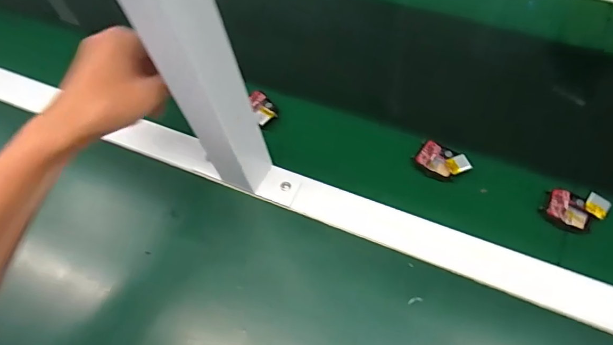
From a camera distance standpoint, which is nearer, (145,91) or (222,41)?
(222,41)

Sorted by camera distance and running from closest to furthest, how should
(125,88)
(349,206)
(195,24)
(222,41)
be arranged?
(195,24)
(222,41)
(125,88)
(349,206)

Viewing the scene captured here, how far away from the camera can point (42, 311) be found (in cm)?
41.5

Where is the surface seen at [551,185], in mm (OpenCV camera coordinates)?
(249, 12, 408)

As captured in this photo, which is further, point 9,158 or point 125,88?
point 125,88

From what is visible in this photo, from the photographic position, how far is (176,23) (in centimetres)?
28.1

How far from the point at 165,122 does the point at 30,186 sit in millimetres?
128

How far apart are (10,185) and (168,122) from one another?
141 mm

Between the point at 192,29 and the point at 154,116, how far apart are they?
14.5cm

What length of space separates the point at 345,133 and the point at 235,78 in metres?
0.213

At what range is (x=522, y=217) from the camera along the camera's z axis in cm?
39.7

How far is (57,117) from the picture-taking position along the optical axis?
34.1 cm

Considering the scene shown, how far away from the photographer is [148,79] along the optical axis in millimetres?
384

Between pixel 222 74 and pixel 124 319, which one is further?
pixel 124 319

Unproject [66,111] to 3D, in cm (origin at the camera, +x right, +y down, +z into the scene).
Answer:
(-18.0, -4.5, 34.5)

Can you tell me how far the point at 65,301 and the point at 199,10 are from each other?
12.51 inches

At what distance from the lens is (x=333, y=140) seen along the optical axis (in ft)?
1.741

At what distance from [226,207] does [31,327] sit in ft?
0.770

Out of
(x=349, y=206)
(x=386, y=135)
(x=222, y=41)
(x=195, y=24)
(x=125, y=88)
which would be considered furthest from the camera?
(x=386, y=135)

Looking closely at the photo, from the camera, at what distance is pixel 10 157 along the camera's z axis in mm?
318

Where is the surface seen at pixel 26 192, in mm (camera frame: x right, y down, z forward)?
(-200, 15, 329)

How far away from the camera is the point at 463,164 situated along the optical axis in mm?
420

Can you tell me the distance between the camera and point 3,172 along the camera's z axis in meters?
0.315
